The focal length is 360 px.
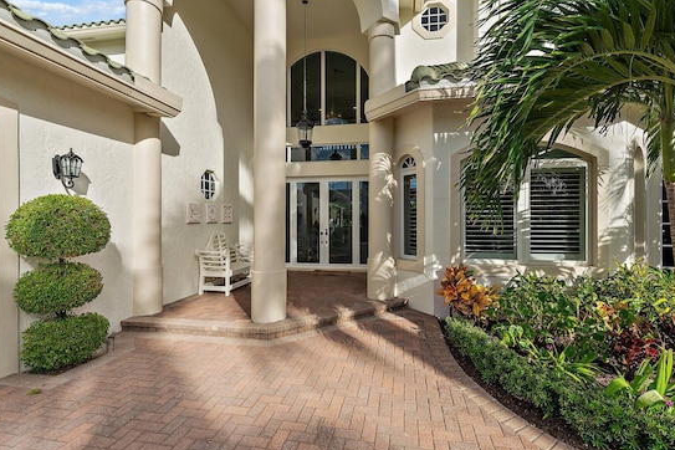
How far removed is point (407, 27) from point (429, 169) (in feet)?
14.1

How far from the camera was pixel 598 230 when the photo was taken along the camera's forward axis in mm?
6139

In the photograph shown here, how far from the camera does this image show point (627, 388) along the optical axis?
2.95 meters

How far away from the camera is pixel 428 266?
6529mm

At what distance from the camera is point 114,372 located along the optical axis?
14.2 ft

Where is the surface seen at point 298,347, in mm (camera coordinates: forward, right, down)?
(5102, -536, 1714)

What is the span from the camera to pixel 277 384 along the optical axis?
4017 millimetres

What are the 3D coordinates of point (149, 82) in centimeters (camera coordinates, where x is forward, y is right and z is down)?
(576, -301, -229)

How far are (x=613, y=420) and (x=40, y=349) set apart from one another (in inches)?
224

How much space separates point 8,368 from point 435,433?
478 centimetres

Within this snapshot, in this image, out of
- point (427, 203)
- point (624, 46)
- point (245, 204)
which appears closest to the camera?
point (624, 46)

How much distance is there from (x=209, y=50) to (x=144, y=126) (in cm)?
300

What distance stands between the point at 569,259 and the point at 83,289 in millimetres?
7580

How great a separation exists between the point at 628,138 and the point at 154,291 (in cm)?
862

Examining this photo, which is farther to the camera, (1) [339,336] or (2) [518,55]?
(1) [339,336]

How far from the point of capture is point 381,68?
7110mm

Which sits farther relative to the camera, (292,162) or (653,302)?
(292,162)

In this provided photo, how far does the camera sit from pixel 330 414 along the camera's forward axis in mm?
3413

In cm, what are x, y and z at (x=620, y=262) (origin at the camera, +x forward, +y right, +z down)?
(604, 484, 64)

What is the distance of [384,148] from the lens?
23.4ft

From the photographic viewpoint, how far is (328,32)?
10055 millimetres

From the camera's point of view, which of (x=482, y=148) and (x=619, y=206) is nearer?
(x=482, y=148)

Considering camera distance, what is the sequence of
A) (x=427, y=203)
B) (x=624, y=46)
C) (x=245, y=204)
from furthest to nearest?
(x=245, y=204)
(x=427, y=203)
(x=624, y=46)
